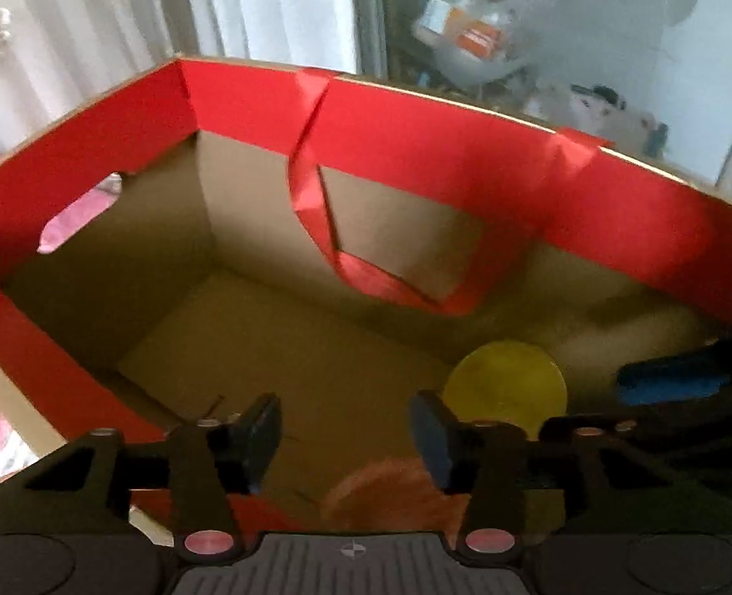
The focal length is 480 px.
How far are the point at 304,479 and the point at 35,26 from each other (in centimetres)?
47.5

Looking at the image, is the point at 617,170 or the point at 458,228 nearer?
the point at 617,170

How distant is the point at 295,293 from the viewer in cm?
46.0

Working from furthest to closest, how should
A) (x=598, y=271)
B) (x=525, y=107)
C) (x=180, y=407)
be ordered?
(x=525, y=107) > (x=180, y=407) > (x=598, y=271)

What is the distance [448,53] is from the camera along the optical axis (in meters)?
0.72

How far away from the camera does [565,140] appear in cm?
23.5

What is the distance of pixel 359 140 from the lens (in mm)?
302

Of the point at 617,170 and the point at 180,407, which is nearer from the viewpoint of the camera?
the point at 617,170

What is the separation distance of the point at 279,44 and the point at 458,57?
0.31 meters

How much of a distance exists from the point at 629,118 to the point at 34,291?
0.77 m

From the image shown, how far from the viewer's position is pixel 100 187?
1.062 feet

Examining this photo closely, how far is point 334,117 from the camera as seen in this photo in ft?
0.98

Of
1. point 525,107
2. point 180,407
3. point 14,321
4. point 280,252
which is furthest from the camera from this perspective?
point 525,107

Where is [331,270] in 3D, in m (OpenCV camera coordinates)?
(-0.029, -0.023, 0.409)

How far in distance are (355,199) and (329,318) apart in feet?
0.48

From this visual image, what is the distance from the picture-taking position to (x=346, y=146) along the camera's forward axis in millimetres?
311

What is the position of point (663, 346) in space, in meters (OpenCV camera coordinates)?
(0.197, 0.033, 0.273)

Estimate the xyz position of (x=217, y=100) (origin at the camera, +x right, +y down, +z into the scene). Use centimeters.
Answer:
(-11.6, -15.4, 34.0)

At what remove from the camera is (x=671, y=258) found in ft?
0.77

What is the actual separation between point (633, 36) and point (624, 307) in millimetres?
480

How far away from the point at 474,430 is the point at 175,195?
1.223 feet

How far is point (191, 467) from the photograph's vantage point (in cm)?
8.4

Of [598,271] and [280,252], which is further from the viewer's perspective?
[280,252]
